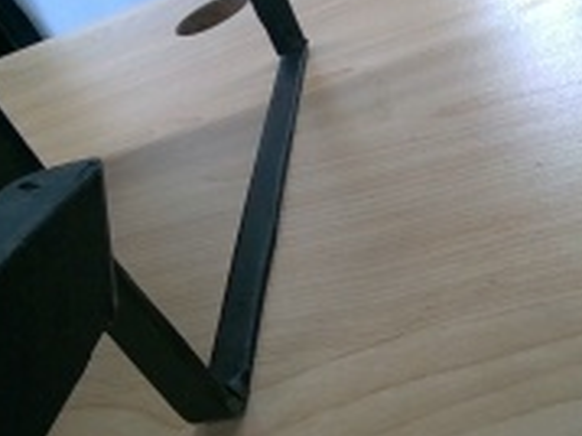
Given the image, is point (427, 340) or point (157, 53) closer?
point (427, 340)

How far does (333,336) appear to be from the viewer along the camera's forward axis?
18.5cm

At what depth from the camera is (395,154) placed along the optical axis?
0.764 feet

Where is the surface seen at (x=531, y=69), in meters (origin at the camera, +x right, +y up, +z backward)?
(0.083, 0.051, -0.235)

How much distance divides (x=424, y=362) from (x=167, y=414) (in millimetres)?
69

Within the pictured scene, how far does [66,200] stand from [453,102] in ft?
0.58

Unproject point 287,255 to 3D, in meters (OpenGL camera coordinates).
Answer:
(-0.001, -0.011, -0.217)

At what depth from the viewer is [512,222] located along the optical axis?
18.7 cm

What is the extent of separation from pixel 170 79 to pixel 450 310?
23.8 centimetres

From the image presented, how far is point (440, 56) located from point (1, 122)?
0.19m

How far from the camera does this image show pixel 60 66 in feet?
1.52

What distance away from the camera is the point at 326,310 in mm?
193

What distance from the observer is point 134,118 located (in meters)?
0.35

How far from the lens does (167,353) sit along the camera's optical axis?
0.513ft

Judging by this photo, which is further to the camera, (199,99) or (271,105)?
(199,99)

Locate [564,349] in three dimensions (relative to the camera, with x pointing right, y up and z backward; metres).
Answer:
(0.060, -0.029, -0.154)

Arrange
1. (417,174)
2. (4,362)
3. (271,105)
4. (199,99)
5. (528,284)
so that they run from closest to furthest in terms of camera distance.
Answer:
(4,362), (528,284), (417,174), (271,105), (199,99)

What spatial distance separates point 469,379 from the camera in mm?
158

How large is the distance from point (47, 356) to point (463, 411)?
0.319 feet

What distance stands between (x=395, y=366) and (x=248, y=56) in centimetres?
21.7

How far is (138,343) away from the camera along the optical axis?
15.4cm

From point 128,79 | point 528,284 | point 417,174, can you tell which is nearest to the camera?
point 528,284

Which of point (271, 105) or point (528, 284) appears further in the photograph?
point (271, 105)
